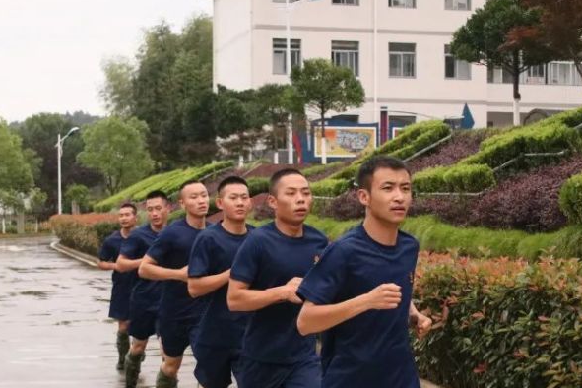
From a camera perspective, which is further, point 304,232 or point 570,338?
point 570,338

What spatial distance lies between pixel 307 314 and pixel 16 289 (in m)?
22.8

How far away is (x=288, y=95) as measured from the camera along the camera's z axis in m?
42.3

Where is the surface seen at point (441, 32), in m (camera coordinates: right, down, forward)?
(6.48, -6.92, 54.99)

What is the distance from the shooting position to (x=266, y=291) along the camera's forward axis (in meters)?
6.31

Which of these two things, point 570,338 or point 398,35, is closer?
point 570,338

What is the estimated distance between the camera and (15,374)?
13.6 metres

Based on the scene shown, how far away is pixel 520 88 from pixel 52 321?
38.8 m

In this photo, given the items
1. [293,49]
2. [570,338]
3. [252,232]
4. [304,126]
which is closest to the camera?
[252,232]

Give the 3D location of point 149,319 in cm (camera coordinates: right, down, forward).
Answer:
(-130, 115, 1159)

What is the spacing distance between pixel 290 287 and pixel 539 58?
2933 centimetres

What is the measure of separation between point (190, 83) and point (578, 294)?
6052cm

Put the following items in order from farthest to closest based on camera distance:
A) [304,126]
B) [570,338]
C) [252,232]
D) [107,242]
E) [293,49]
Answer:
[293,49] > [304,126] > [107,242] > [570,338] > [252,232]

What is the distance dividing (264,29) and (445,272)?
42730 mm

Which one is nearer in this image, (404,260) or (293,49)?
(404,260)

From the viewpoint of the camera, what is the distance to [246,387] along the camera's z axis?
682 cm

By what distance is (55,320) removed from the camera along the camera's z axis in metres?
19.9

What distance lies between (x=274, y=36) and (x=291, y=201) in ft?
155

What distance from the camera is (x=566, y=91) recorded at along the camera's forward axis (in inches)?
2221

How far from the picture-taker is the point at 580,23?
31.5m

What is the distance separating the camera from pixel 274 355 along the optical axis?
6.74 meters

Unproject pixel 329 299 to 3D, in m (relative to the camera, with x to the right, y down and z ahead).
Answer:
(0.16, 0.45, 5.37)

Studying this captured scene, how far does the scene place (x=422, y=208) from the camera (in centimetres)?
2173
